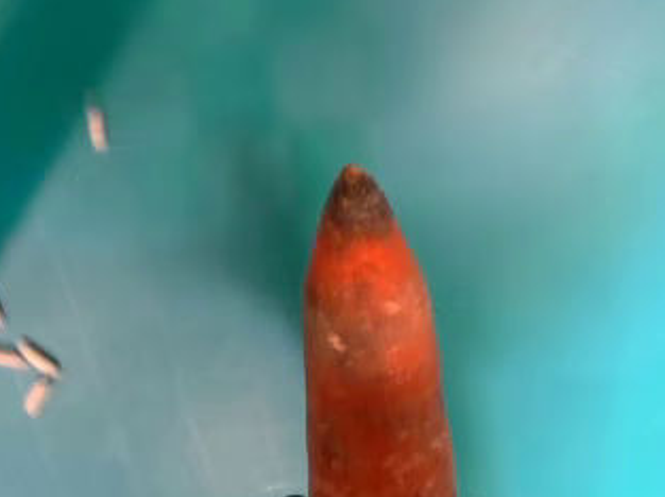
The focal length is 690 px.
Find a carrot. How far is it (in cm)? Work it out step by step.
Location: (381, 459)
Edges: (309, 422), (445, 417)
Span in the image = √((445 - 309)² + (422 - 417)²) = 136 px
Physical span ≈ 1.6 cm
Depth = focal length × physical span / span in the image = 690 × 1.6 / 136 = 8.1 cm
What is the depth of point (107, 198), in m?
0.101
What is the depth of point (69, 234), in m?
0.103
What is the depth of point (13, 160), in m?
0.096
